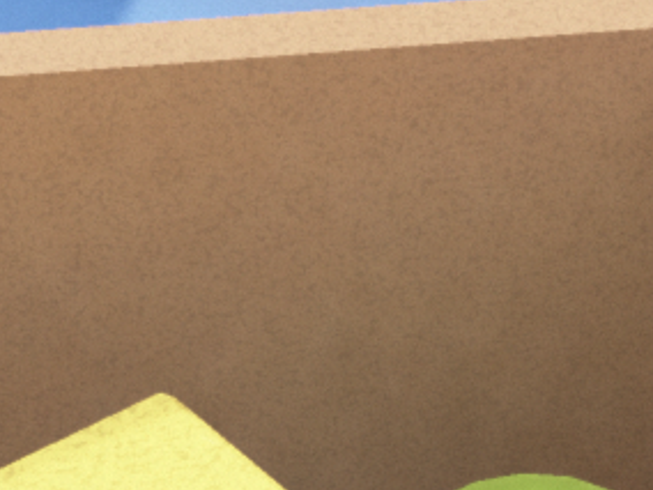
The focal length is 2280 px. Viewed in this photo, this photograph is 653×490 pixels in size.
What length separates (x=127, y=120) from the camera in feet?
1.544

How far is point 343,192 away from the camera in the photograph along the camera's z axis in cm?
49.4

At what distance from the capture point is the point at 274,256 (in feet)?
1.653

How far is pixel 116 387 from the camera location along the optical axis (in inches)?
20.68

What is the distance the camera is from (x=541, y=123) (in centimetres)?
48.8

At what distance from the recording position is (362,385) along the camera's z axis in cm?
53.7
